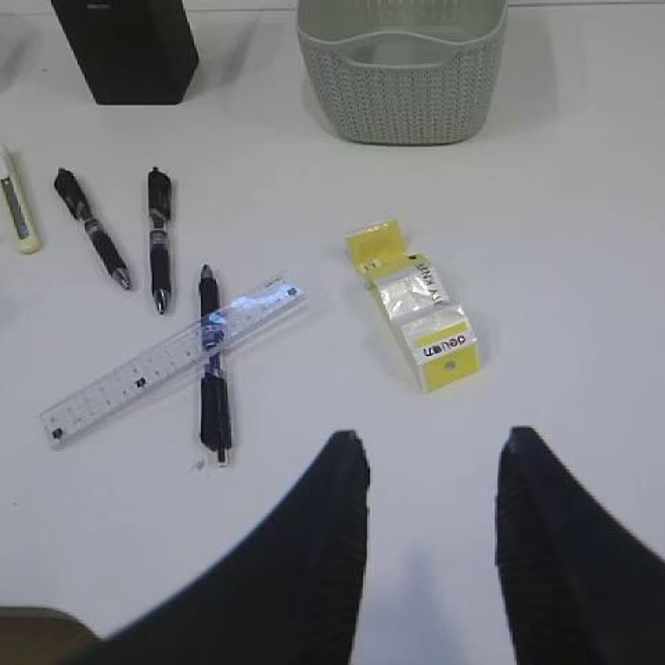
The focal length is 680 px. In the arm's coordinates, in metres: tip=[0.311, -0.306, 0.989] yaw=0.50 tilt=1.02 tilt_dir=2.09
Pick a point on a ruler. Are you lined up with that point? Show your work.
Ruler: pixel (226, 326)
Going straight down, the gripper lands at: (428, 642)
Offset right in the image ≈ -0.120 m
Offset up in the image ≈ 0.174 m
Image right, in the arm's axes = (cos(yaw), sin(yaw)) = (cos(0.50), sin(0.50)) = (0.878, 0.479)
Image up, in the arm's axes = (-sin(yaw), cos(yaw)) = (-0.479, 0.878)
Move = offset right × image right + offset up × image up = -0.120 × (0.878, 0.479) + 0.174 × (-0.479, 0.878) = (-0.189, 0.095) m
Target = tip + move = (0.311, -0.306) + (-0.189, 0.095) = (0.122, -0.211) m
Length of the move = √((-0.189)² + 0.095²) = 0.212 m
Lined up (within 0.02 m)? 0.212 ≥ 0.02, so no
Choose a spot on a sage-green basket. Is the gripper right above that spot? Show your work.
Sage-green basket: pixel (401, 69)
Going straight down, the gripper lands at: (428, 642)
Offset right in the image ≈ -0.015 m
Offset up in the image ≈ 0.352 m
Image right, in the arm's axes = (cos(yaw), sin(yaw)) = (cos(0.50), sin(0.50)) = (0.878, 0.479)
Image up, in the arm's axes = (-sin(yaw), cos(yaw)) = (-0.479, 0.878)
Move = offset right × image right + offset up × image up = -0.015 × (0.878, 0.479) + 0.352 × (-0.479, 0.878) = (-0.182, 0.302) m
Target = tip + move = (0.311, -0.306) + (-0.182, 0.302) = (0.129, -0.004) m
Length of the move = √((-0.182)² + 0.302²) = 0.353 m
Lined up (within 0.02 m)? 0.353 ≥ 0.02, so no
